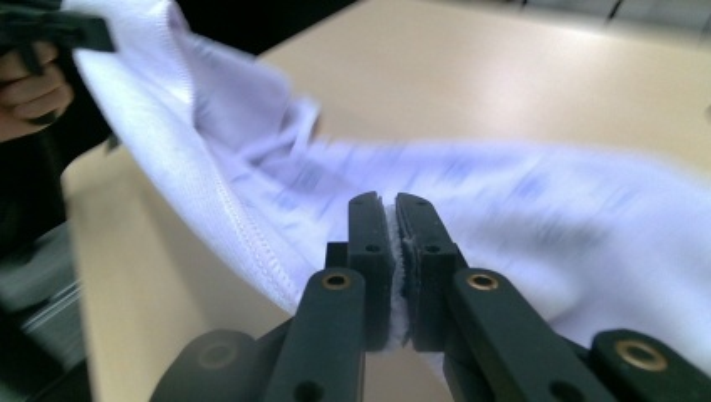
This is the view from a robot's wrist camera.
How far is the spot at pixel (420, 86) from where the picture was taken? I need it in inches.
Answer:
It's 16.6 inches away.
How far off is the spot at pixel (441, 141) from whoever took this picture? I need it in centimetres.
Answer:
Close to 35.0 centimetres.
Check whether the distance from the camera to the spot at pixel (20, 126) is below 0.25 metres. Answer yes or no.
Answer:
no
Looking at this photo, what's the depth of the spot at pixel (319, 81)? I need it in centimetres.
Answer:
Around 48.7 centimetres.
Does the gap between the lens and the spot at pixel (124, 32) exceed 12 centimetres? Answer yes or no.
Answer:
yes
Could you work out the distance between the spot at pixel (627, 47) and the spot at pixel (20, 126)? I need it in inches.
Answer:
It's about 23.3 inches.
